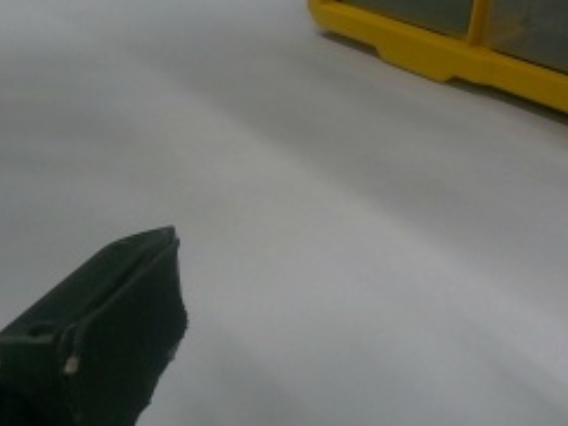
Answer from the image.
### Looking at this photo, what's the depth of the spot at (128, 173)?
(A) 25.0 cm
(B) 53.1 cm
(A)

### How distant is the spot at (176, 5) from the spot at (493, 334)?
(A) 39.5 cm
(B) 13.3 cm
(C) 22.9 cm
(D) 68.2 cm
(A)

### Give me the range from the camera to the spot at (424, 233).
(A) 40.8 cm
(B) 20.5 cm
(B)

